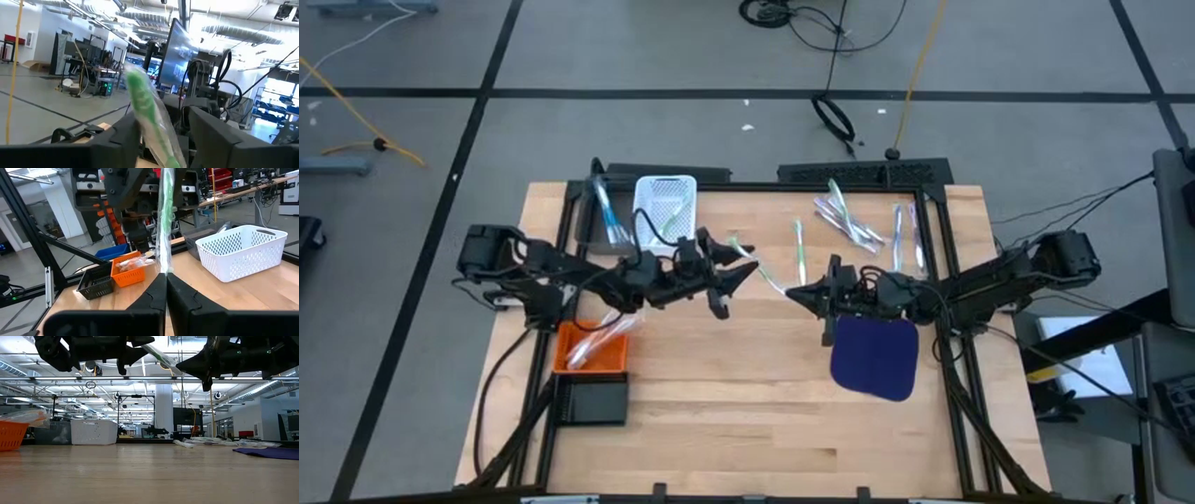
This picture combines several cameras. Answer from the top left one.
From the camera's viewpoint, the farther of the toothbrush at <145, 107> and the spot at <259, 53> is the spot at <259, 53>.
Going straight from the toothbrush at <145, 107> to the spot at <232, 75> covers 529 centimeters.
The camera sees the spot at <282, 71> at a depth of 433 centimeters.
The depth of the spot at <59, 51> is 502 centimeters.
Along the camera's viewing axis, the spot at <257, 105> is 442 centimeters out.
Between the spot at <232, 75> and the spot at <282, 44>, the nearer to the camera turns out to be the spot at <282, 44>.
Relative to the camera, the spot at <291, 93> sits at a depth of 421 centimeters.
